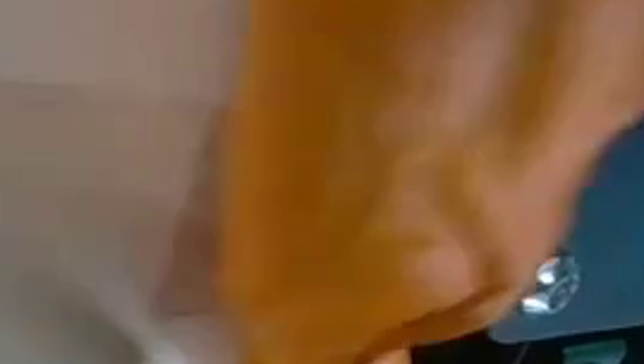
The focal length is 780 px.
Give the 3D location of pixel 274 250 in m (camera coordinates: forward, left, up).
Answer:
(0.106, 0.007, -0.009)

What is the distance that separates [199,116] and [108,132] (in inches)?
0.50

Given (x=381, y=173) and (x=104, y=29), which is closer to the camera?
(x=104, y=29)

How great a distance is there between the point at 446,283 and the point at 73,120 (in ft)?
0.18

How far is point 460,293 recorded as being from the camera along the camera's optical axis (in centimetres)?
11.3

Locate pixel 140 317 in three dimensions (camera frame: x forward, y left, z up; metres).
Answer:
(0.103, 0.025, -0.018)

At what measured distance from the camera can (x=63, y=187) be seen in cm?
8.7

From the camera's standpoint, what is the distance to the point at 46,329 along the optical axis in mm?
93

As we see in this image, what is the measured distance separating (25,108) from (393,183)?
4.8 cm

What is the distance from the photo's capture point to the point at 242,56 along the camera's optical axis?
0.321ft

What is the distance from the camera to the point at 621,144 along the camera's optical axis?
0.395 ft

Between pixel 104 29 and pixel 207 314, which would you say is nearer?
pixel 104 29

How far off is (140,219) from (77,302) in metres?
0.01

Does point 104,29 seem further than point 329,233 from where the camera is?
No

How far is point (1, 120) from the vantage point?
0.257 ft

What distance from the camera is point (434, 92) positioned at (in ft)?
0.34

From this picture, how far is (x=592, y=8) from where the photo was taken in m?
0.11

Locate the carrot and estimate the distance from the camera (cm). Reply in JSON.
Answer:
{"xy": [458, 128], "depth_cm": 10.5}
